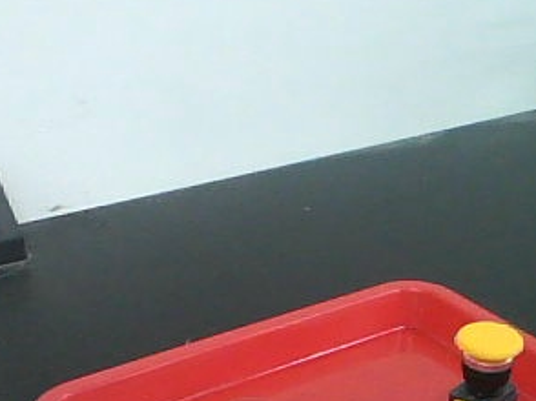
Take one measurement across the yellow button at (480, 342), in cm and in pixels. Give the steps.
Physical size ≈ 3.8 cm
Endpoints: (454, 342), (522, 342)
Apparent size = 522 - 454 = 68 px
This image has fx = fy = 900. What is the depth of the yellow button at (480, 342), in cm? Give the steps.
Distance = focal length × physical size / apparent size = 900 × 3.8 / 68 = 50.3 cm
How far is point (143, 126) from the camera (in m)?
0.936
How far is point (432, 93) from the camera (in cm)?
111.1
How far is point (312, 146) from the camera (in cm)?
105.3
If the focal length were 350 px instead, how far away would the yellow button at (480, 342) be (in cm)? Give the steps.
Distance = focal length × physical size / apparent size = 350 × 3.8 / 68 = 19.6 cm
